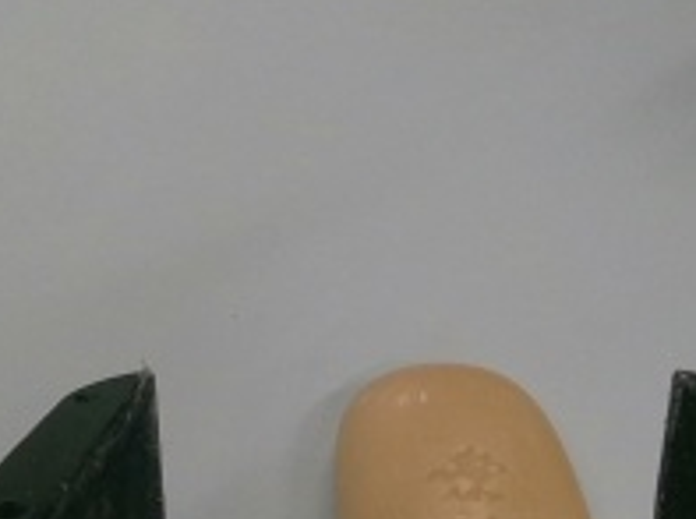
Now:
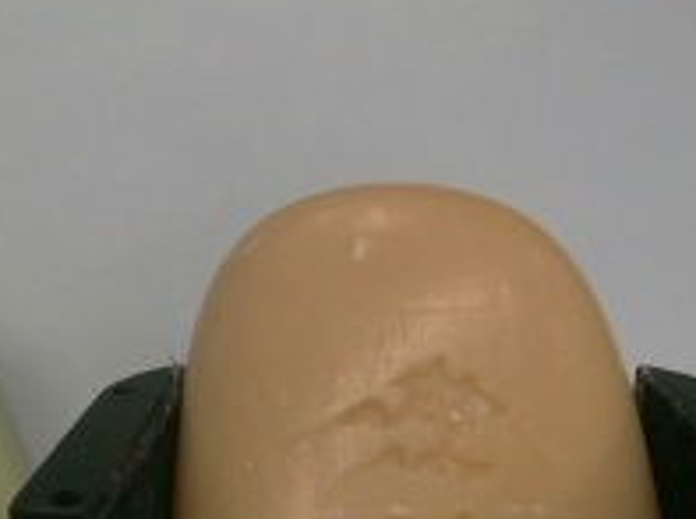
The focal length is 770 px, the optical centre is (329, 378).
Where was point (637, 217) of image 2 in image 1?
[416, 216]
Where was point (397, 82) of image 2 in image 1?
[167, 107]
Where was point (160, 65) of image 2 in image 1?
out of view
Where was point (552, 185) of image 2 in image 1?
[328, 194]
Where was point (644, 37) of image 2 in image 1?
[426, 35]
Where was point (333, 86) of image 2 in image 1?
[99, 118]
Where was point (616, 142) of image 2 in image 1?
[396, 143]
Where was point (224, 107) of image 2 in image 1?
out of view
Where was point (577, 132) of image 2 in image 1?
[355, 137]
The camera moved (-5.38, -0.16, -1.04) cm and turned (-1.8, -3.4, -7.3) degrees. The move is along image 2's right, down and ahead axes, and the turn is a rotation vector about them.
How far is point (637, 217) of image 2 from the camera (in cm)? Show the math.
Same point in image 1: (416, 216)
Lens distortion: small
Corrected for the turn = (416, 216) rotated by (1.8, 3.4, 7.3) degrees = (485, 205)
Parallax in x = 485 − 637 = -152 px
Pixels from centre = 485 − 329 = 156 px
Depth = (focal length × move right − pixels from centre × move ahead) / parallax = (770 × (-5.38) − 156 × (-1.04)) / (-152) = (-4142.6 − (-162.24)) / (-152) = -3980.36 / (-152) = 26.2 cm
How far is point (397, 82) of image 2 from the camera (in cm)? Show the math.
Same point in image 1: (167, 107)
Lens distortion: small
Corrected for the turn = (167, 107) rotated by (1.8, 3.4, 7.3) degrees = (250, 67)
Parallax in x = 250 − 397 = -147 px
Pixels from centre = 250 − 329 = -79 px
Depth = (focal length × move right − pixels from centre × move ahead) / parallax = (770 × (-5.38) − (-79) × (-1.04)) / (-147) = (-4142.6 − 82.16) / (-147) = -4224.76 / (-147) = 28.7 cm
